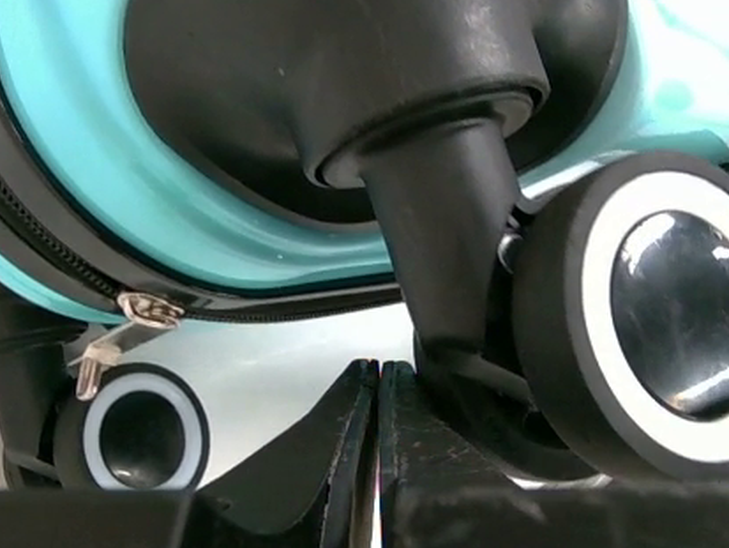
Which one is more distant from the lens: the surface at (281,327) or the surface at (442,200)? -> The surface at (281,327) is further.
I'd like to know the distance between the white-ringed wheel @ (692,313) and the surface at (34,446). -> roughly 21.7 cm
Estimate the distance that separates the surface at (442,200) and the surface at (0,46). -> Looks like 9.6 cm.
